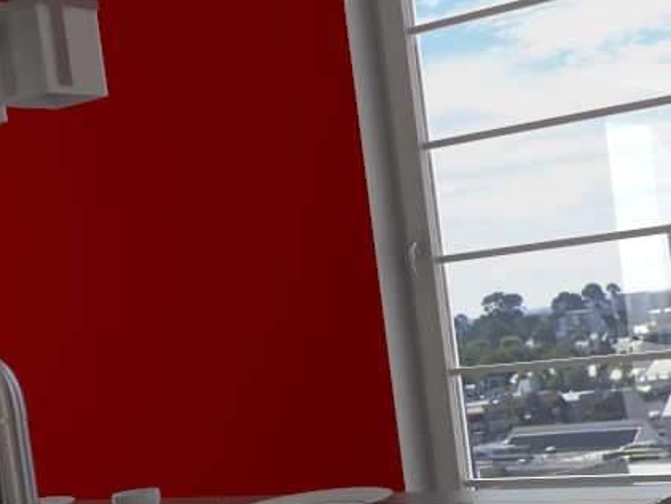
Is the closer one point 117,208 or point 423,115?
point 423,115

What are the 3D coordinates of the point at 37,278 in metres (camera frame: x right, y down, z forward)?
(-0.96, 0.09, 4.68)

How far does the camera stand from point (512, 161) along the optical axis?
3.71 meters

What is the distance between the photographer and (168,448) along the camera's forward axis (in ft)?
14.3

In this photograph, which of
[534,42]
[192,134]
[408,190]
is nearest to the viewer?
[534,42]

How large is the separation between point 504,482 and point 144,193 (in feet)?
4.69

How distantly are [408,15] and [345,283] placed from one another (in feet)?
2.44

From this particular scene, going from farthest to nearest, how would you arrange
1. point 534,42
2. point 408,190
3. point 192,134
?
1. point 192,134
2. point 408,190
3. point 534,42

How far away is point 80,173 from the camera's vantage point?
4.53 metres

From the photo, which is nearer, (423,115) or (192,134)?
(423,115)

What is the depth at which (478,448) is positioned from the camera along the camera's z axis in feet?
12.5

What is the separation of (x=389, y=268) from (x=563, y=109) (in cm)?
65

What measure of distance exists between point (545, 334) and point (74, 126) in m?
1.71

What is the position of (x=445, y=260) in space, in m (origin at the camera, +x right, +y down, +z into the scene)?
(0.30, 0.02, 3.85)

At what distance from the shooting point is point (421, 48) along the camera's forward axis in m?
3.87

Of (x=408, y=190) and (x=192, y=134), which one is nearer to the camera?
(x=408, y=190)

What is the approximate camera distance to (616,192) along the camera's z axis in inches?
139

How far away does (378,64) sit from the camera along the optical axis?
3.96 metres

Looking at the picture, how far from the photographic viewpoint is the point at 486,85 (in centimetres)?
375

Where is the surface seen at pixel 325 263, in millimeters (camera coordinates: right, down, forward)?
(-25, 34, 3953)

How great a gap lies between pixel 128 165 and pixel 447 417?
4.24 feet

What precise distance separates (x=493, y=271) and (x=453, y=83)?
51 centimetres

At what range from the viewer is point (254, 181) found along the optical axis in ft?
13.4
